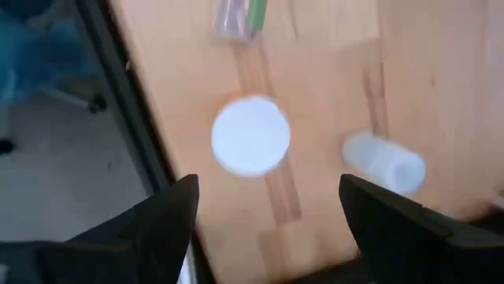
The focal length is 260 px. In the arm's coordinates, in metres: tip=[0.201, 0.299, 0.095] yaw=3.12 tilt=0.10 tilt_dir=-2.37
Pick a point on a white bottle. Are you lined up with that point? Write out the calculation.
White bottle: at (392, 166)
Spot straight below the gripper: (264, 154)
Error right in the image ≈ 0.088 m
Error up in the image ≈ -0.015 m
Image right, in the arm's axes = (cos(yaw), sin(yaw)) = (cos(3.12), sin(3.12)) = (-1.000, 0.022)
Image up, in the arm's axes = (-sin(yaw), cos(yaw)) = (-0.022, -1.000)
Move = error right * image right + error up * image up = 0.088 * (-1.000, 0.022) + (-0.015) * (-0.022, -1.000) = (-0.088, 0.017) m
Goal = tip + move = (0.201, 0.299) + (-0.088, 0.017) = (0.113, 0.316) m
Distance to move = sqrt((-0.088)^2 + 0.017^2) = 0.090 m
Lined up (within 0.02 m)? 0.090 >= 0.02, so no
